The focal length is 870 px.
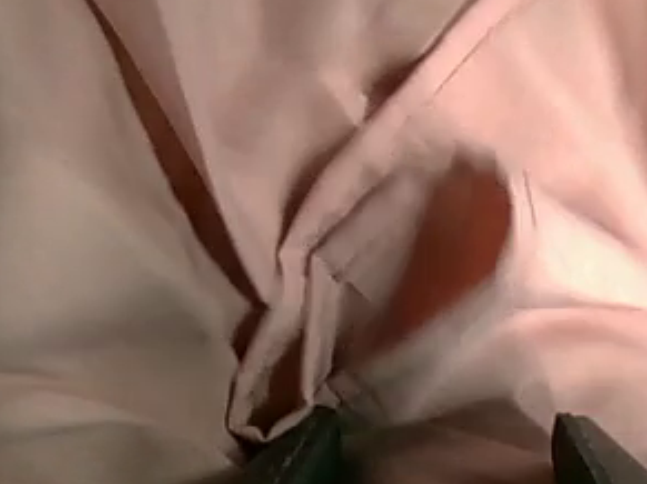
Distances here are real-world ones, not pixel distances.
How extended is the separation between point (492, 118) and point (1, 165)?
0.248 feet

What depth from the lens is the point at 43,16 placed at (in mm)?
118

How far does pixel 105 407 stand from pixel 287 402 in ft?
0.10

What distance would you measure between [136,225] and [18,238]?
0.051 feet

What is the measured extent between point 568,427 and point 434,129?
0.169ft

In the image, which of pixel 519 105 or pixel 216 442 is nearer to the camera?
pixel 216 442

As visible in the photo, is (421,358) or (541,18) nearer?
(421,358)

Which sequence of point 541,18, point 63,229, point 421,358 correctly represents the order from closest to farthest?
point 63,229, point 421,358, point 541,18

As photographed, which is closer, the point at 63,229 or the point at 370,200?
the point at 63,229

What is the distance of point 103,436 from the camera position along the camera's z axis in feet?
0.34

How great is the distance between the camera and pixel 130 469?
10.4 cm

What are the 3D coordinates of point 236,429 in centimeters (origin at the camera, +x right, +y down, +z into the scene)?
(-1.2, 2.6, 12.3)

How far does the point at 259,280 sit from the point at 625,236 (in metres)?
0.07

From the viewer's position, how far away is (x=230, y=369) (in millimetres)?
123

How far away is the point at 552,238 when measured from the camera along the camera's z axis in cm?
13.6

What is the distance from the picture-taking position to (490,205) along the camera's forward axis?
0.437ft

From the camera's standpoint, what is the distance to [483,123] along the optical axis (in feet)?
0.47

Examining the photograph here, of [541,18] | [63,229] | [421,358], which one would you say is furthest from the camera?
[541,18]

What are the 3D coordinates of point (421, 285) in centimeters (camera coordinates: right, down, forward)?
(1.5, 0.7, 13.4)

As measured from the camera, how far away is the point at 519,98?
0.15 metres

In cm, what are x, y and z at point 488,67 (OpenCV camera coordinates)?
(2.7, -2.9, 14.5)

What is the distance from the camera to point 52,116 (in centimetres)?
11.3

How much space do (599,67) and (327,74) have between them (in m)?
0.06
